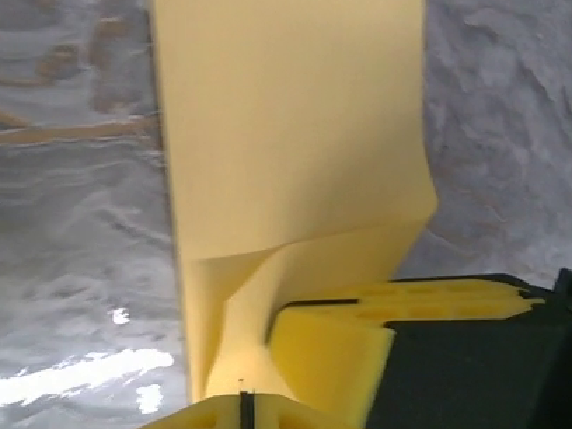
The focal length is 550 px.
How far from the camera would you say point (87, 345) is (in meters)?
0.12

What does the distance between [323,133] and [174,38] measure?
52mm

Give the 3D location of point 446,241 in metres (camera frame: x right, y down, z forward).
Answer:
(0.058, 0.010, 0.207)

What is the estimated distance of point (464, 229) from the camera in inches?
8.45

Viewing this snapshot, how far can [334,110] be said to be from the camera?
0.16 m

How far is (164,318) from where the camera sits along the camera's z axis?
133 mm

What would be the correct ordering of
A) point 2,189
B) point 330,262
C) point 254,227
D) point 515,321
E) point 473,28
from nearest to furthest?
point 2,189
point 515,321
point 254,227
point 330,262
point 473,28

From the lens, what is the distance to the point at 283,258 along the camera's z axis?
0.15 metres

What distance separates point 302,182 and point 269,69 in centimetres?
3.3

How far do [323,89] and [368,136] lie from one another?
0.94 inches

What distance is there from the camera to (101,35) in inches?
4.33

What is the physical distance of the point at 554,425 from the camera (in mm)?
123

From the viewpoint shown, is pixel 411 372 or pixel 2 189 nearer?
pixel 2 189

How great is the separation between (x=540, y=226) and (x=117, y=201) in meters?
0.20

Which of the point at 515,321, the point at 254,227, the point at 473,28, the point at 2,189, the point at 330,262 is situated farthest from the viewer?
the point at 473,28

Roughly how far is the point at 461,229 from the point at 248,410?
0.496ft

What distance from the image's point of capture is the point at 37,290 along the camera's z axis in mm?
111

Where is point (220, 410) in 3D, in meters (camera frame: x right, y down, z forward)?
(-0.010, 0.030, 0.082)

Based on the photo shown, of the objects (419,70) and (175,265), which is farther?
(419,70)

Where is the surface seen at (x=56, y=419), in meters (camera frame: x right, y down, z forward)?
(-0.051, 0.046, 0.119)

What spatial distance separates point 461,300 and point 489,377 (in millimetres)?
27

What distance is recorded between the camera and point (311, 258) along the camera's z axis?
162 millimetres

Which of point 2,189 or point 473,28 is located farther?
point 473,28
